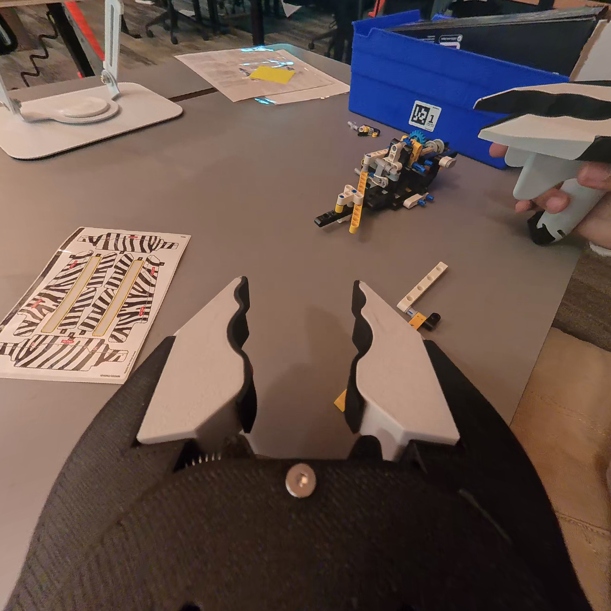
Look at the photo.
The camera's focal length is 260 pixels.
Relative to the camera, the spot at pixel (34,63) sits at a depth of 2120 millimeters.
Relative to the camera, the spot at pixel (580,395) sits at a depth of 184 millimeters.
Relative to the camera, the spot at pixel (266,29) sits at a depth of 3501 millimeters.
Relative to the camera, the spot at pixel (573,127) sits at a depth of 168 millimeters.
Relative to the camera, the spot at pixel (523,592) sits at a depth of 38 millimeters.
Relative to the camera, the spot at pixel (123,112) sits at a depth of 374 millimeters.
